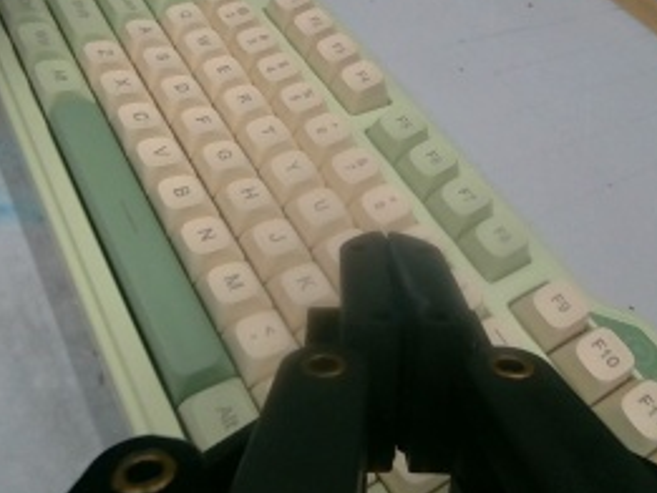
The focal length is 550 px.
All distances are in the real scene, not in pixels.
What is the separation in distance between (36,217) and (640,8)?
0.434 meters

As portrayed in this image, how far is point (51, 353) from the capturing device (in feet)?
0.546

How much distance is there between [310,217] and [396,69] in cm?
14.7

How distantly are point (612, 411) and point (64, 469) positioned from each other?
0.152 m

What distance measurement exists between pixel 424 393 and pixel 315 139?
0.131 m

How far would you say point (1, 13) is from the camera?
224 mm

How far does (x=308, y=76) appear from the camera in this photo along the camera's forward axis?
0.225m

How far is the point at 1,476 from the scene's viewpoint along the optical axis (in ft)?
0.473

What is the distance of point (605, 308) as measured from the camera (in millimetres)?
176

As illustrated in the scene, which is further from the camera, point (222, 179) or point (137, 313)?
point (222, 179)

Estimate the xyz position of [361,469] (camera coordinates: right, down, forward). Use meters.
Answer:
(0.004, 0.024, 0.059)

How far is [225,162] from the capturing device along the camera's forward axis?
185 millimetres

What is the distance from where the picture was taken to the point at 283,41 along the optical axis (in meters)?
0.238

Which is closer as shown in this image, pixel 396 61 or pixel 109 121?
pixel 109 121

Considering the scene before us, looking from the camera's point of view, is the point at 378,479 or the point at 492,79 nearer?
the point at 378,479

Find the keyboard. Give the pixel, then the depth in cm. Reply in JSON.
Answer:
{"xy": [187, 189], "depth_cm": 17.6}

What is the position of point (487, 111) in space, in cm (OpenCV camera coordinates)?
(8.2, -6.9, 28.2)

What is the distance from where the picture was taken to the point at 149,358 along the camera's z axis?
15.0cm
